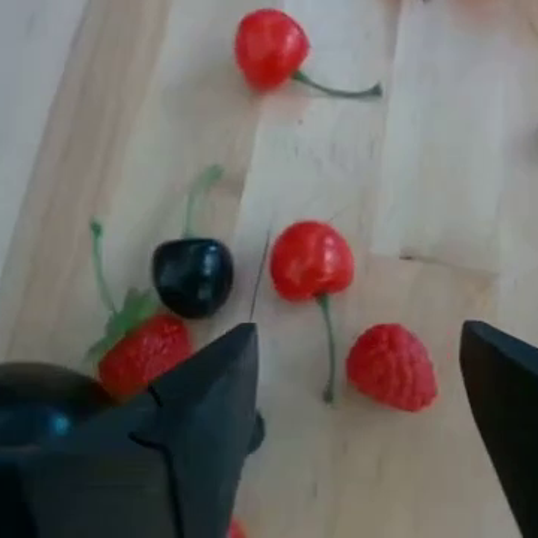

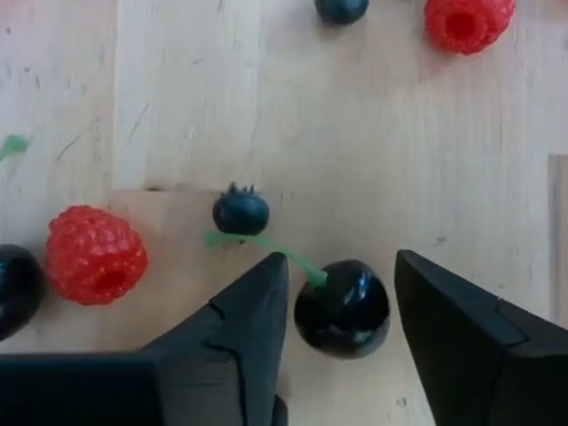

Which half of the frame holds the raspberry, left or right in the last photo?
Left.
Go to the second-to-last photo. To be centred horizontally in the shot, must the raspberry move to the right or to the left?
Left.
